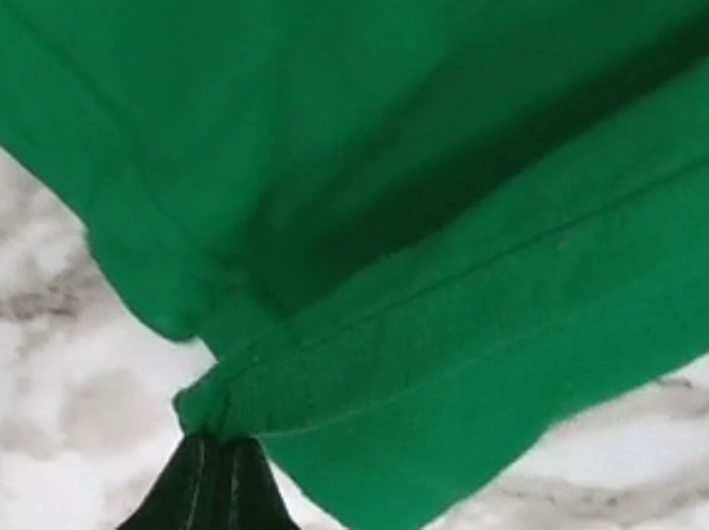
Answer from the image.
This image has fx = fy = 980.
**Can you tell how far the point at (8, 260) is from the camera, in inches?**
8.0 in or so.

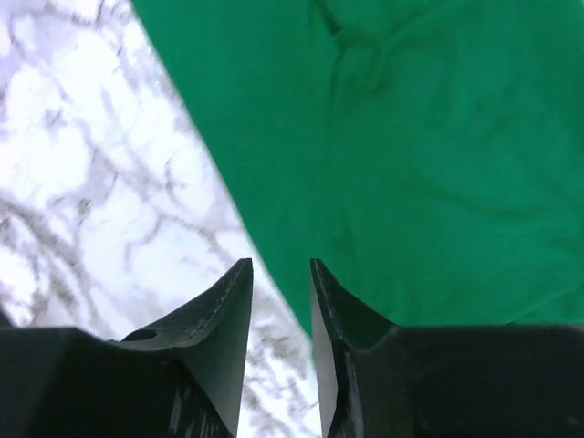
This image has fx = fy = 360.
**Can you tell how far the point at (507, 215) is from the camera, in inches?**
8.1 in or so.

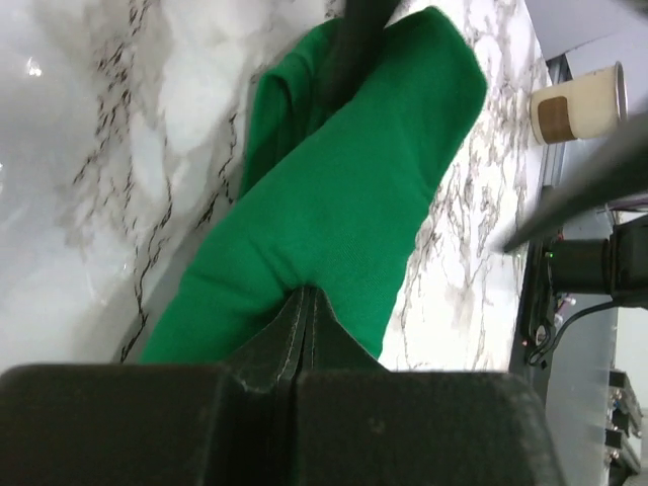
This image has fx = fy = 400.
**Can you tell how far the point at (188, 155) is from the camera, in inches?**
5.8 in or so.

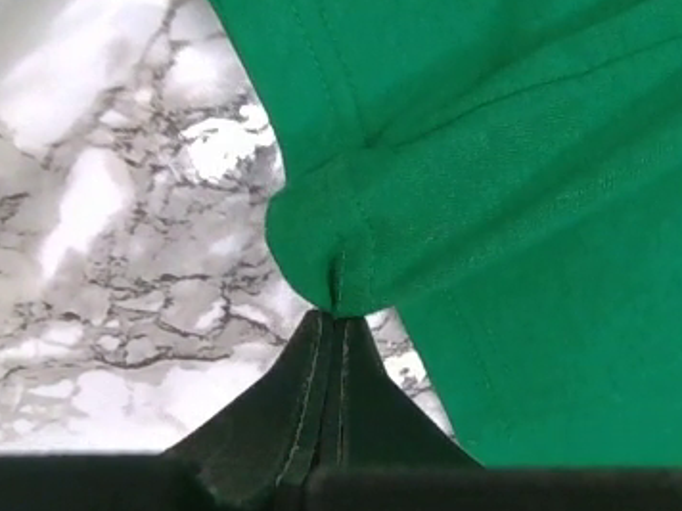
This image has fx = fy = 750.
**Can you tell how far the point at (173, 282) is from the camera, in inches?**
8.1 in or so.

